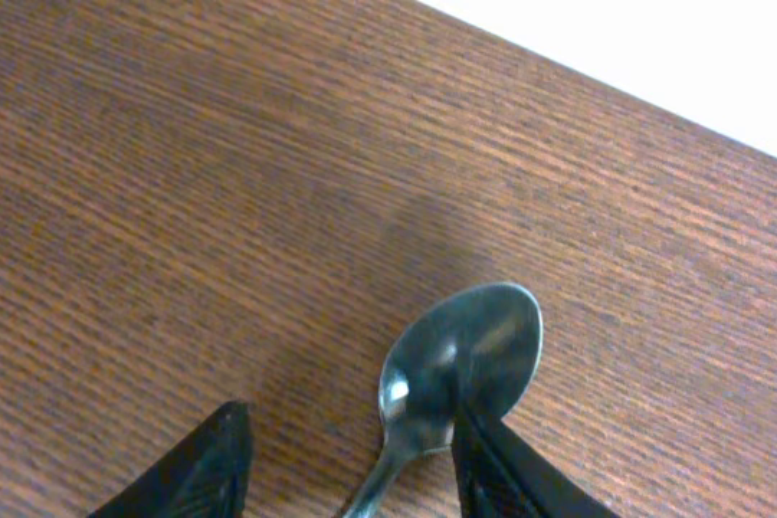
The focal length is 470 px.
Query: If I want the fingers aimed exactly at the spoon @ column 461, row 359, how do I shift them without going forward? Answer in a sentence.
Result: To center the spoon @ column 461, row 359 on the tool axis, the gripper moves 0.9 inches to the right and 0.4 inches up.
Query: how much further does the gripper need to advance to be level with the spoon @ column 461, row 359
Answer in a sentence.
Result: To be level with the spoon @ column 461, row 359, the gripper must still advance 0.3 inches.
